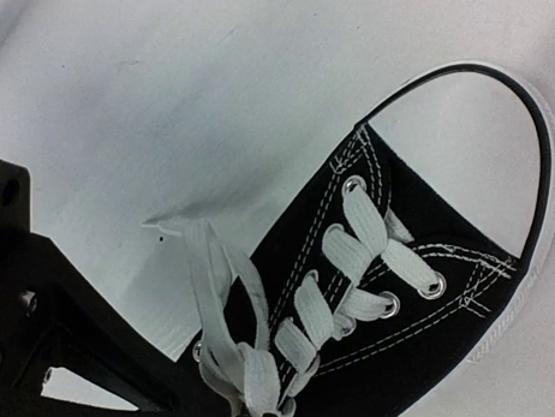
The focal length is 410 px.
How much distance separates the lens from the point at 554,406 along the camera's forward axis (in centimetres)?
12.5

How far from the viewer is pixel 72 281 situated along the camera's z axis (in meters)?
0.107

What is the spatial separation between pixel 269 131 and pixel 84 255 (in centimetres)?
13.5

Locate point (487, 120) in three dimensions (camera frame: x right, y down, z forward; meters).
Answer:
(0.067, -0.028, 0.119)

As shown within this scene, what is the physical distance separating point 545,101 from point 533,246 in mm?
71

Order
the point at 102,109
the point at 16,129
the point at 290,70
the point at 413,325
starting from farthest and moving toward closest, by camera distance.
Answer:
the point at 16,129 → the point at 102,109 → the point at 290,70 → the point at 413,325

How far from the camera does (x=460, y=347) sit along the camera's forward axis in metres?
0.122

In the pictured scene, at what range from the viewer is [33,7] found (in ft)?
1.060

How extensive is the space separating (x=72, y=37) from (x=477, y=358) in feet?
1.091

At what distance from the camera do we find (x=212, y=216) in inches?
7.83

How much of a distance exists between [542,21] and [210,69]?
171 mm

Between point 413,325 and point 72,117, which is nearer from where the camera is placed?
point 413,325

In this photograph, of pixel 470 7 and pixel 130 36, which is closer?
pixel 470 7

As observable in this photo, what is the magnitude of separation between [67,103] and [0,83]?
0.132 m

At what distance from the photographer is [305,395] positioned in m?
0.137

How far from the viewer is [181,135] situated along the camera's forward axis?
8.47 inches

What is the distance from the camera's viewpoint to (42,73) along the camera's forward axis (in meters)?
0.287

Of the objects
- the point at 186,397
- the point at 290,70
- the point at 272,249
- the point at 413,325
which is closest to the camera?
the point at 186,397

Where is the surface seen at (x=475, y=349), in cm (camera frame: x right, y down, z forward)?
(6.7, 4.6, 12.3)

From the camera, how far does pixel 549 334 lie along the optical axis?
0.132 m

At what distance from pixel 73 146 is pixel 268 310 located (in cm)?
19.1

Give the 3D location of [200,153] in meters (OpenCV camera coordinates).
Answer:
(-0.039, -0.028, 0.208)

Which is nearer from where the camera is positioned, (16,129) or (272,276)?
(272,276)
